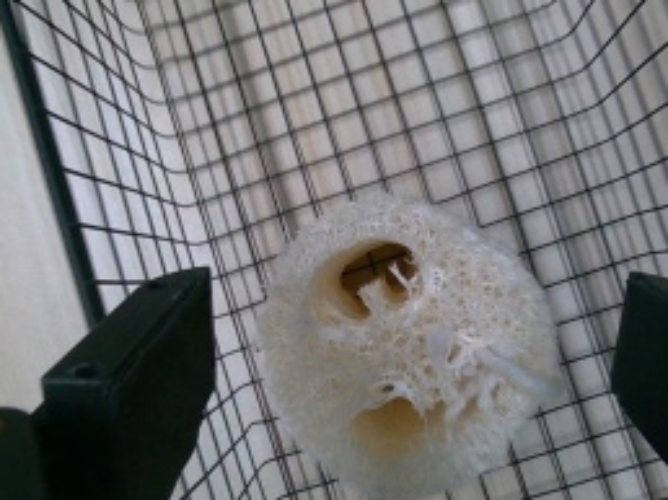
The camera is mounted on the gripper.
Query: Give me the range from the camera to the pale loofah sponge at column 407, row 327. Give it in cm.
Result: 11.2 centimeters
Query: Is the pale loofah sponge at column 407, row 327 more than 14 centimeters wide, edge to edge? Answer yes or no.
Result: no
